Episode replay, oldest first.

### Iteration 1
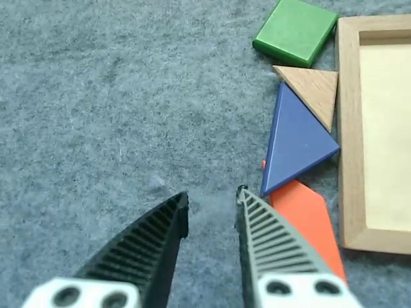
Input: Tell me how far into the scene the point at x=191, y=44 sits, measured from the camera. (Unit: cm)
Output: 18.1

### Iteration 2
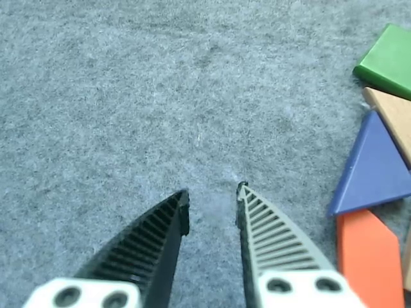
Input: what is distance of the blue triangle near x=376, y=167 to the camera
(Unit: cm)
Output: 14.0
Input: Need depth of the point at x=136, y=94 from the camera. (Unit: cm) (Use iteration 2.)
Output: 19.2
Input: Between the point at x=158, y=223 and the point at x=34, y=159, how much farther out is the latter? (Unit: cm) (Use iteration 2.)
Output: 7.8
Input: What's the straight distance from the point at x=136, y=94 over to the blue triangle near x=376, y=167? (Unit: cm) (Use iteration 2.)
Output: 14.5
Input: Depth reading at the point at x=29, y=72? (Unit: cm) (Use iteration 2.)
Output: 21.5
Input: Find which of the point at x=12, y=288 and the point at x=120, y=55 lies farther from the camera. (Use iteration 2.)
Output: point at x=120, y=55
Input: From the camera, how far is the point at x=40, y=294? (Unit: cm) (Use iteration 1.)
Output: 7.0
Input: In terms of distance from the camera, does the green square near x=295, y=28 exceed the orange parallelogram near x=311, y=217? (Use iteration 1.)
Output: Yes
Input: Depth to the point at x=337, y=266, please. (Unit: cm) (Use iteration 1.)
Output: 12.6
